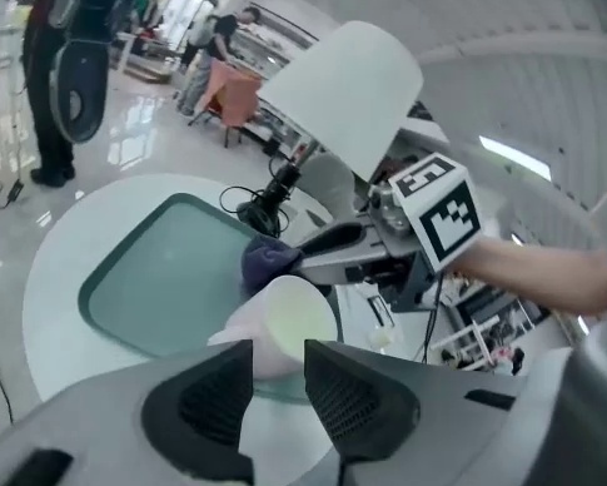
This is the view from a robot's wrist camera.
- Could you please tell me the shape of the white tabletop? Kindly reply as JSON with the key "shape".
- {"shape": "round"}
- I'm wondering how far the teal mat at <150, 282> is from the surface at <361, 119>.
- Approximately 11.9 inches
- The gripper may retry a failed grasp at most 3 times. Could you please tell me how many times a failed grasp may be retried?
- At most 3 times
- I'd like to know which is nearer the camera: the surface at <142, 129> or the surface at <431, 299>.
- The surface at <431, 299>
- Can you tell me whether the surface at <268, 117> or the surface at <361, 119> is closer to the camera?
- The surface at <361, 119>
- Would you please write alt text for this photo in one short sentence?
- A wrist-camera view of a gripper near a pale cup and a green tray on a white table.
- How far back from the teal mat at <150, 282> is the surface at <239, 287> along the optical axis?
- Approximately 3.1 inches
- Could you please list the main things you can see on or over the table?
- Tray, cup, lamp, dark cloth, grippers
